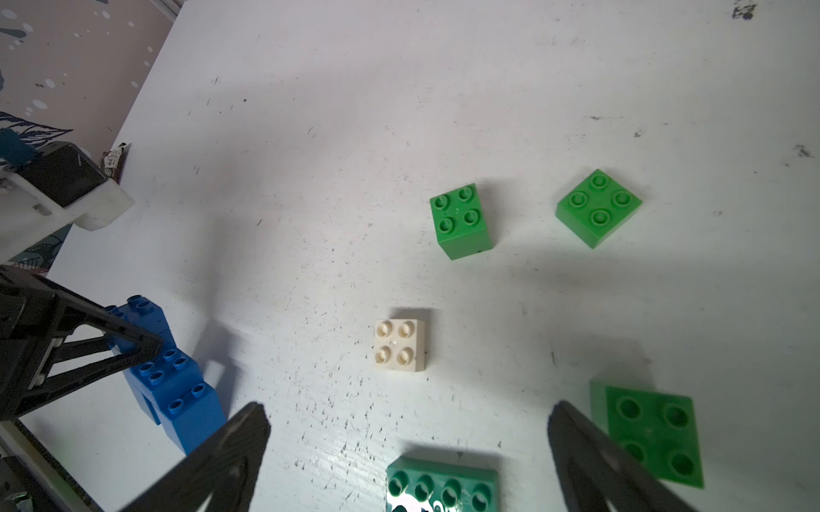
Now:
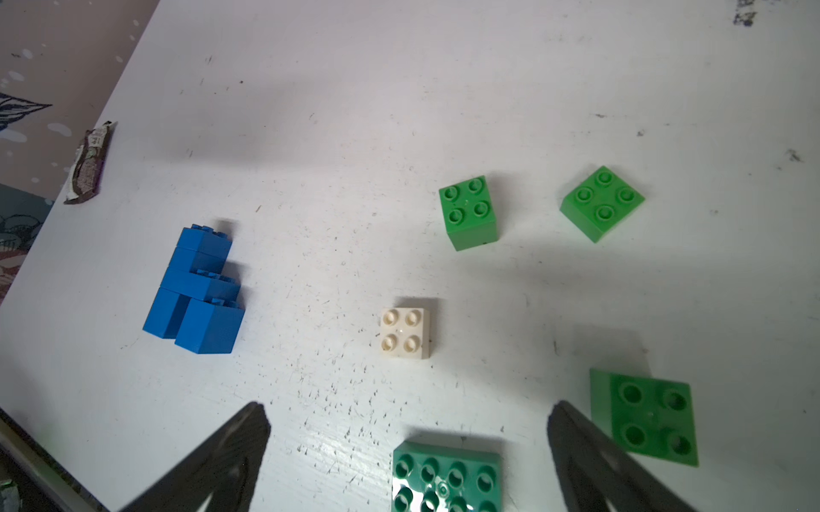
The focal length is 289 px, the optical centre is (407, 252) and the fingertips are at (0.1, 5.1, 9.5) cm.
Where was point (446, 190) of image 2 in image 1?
[437, 200]
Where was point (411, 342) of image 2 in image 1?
[405, 355]
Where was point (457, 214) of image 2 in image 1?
[447, 223]
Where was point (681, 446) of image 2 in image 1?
[684, 466]
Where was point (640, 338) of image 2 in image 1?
[642, 348]
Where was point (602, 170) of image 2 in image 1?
[597, 174]
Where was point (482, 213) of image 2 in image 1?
[473, 221]
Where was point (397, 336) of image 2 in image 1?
[391, 348]
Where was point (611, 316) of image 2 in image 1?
[611, 325]
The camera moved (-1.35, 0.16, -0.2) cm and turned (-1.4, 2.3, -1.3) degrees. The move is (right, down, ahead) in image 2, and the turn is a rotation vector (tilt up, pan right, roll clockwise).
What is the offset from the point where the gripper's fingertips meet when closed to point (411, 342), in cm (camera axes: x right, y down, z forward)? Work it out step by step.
Same point in image 1: (405, 355)
Lens distortion: small
Corrected for the turn = (405, 355) rotated by (1.4, -2.3, 1.3) degrees = (391, 347)
Parallax in x = 391 - 411 = -20 px
Pixels from centre = 391 - 407 = -16 px
Depth = (focal length · move right - pixels from centre · move ahead) / parallax = (289 · (-1.35) - (-16) · (-0.2)) / (-20) = (-390.15 - 3.2) / (-20) = -393.35 / (-20) = 19.7 cm
Right of the camera ≈ 0.3 cm
Down from the camera ≈ 5.7 cm
Offset = (right, down, depth) - fingertips = (0.3, 5.7, 19.7) - (0.1, 5.1, 9.5) = (0.2, 0.6, 10.2) cm
Would closing now pinch that exact spot? no
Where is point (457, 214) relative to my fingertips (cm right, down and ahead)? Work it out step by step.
Same point in image 1: (447, 223)
Lens distortion: small
Corrected for the turn = (447, 223) rotated by (1.4, -2.3, 1.3) degrees = (436, 217)
Parallax in x = 436 - 457 = -21 px
Pixels from centre = 436 - 407 = 29 px
Depth = (focal length · move right - pixels from centre · move ahead) / parallax = (289 · (-1.35) - 29 · (-0.2)) / (-21) = (-390.15 - (-5.8)) / (-21) = -384.35 / (-21) = 18.3 cm
Right of the camera ≈ 3.1 cm
Down from the camera ≈ -2.2 cm
Offset = (right, down, depth) - fingertips = (3.1, -2.2, 18.3) - (0.1, 5.1, 9.5) = (3.0, -7.3, 8.8) cm
Would closing now pinch that exact spot? no
